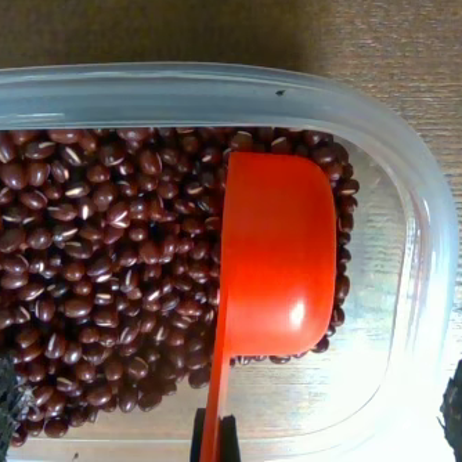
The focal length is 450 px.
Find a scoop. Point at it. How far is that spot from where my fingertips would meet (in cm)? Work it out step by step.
Where the fingertips would meet: at (237, 376), depth ≈ 9.5 cm
Scoop: at (280, 222), depth ≈ 11.1 cm
Ahead = object depth - fingertip depth = 11.1 - 9.5 = 1.6 cm
Right of the fingertips ≈ 1.0 cm
Down from the fingertips ≈ -3.2 cm
Total distance = √(ahead² + right² + down²) = √(1.6² + 1.0² + (-3.2)²) = 3.7 cm
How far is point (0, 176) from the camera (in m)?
0.112
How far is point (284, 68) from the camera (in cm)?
15.9
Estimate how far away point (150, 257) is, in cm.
12.9
